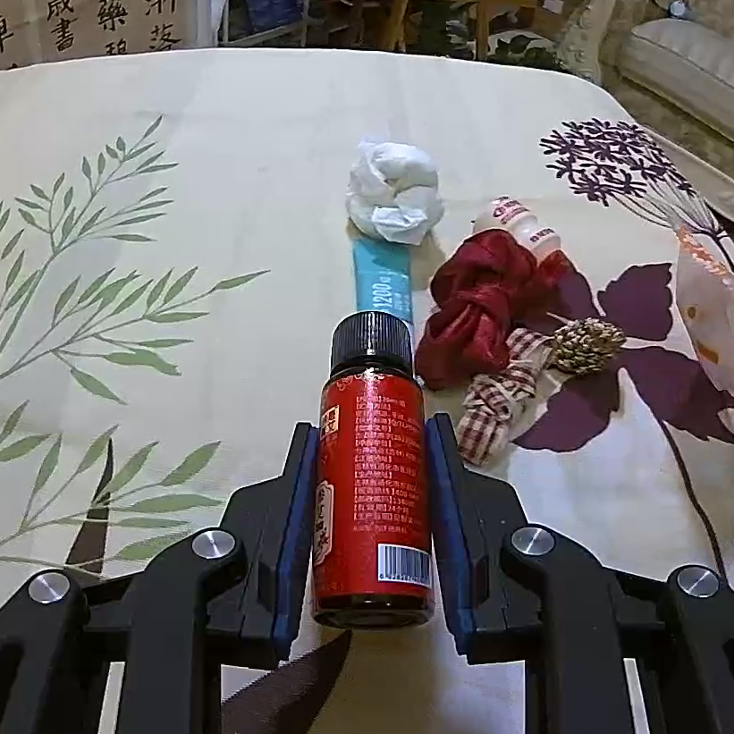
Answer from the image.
Of the dark bottle and the white tissue @ (391, 201), the one sitting further away is the white tissue.
The estimated width of the white tissue @ (391, 201) is 38 mm.
The 3D distance between the dark bottle @ (371, 504) and the white tissue @ (391, 201) comes to 144 mm.
